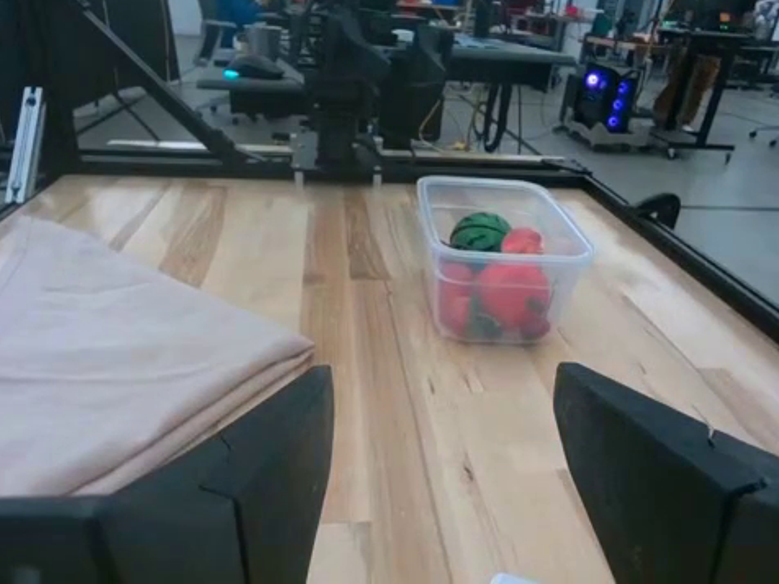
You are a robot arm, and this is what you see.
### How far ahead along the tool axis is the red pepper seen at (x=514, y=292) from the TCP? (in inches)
10.5 in more.

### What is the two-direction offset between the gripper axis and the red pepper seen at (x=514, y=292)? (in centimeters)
Shift 7.7 cm right and 8.1 cm down.

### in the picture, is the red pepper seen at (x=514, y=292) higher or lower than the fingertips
In the picture, the red pepper seen at (x=514, y=292) appears higher than the fingertips.

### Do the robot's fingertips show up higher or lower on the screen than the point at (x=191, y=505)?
In the camera image, the robot's fingertips appear higher than the point at (x=191, y=505).

